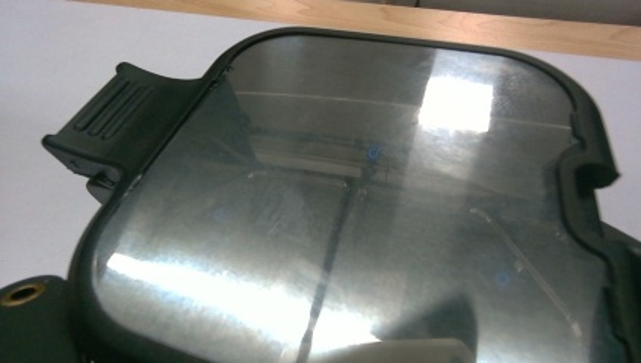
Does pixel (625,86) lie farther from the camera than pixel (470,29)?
Nope
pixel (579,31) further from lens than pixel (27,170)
Yep
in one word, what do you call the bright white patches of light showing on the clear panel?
reflections
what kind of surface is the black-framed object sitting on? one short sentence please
it's on a plain whitish surface with a wooden strip along the far side.
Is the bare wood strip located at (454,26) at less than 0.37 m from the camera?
Yep
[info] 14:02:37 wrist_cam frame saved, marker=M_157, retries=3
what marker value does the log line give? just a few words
marker is M_157
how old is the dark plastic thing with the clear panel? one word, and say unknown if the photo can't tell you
unknown
